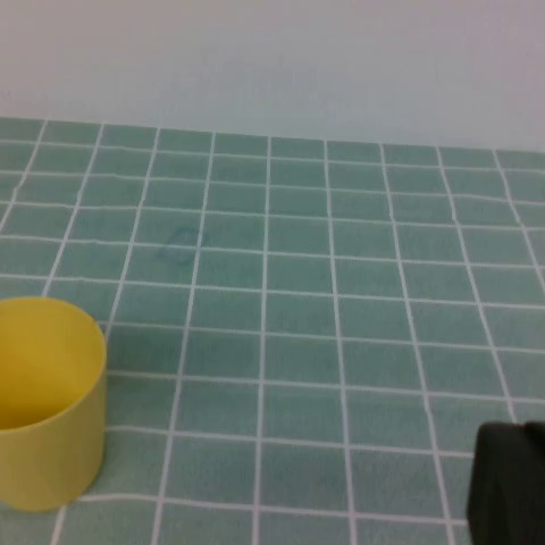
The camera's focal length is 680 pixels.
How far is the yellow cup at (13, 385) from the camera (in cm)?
32.7
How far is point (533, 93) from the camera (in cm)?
58.1
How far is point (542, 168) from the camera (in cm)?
60.2
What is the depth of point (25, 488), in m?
0.32
